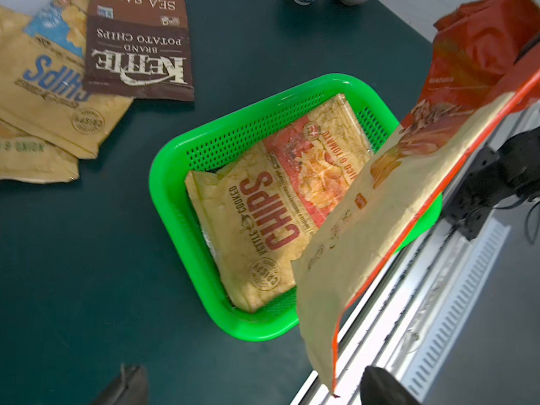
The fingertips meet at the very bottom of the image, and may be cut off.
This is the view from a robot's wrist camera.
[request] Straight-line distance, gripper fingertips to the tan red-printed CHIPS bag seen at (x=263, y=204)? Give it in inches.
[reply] 12.7
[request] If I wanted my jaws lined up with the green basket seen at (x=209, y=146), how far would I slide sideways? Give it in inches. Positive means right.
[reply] -2.5
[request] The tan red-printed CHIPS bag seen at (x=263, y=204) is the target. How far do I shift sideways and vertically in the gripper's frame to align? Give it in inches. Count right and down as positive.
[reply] 0.5, 2.9
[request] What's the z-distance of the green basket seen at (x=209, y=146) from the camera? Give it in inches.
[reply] 15.6
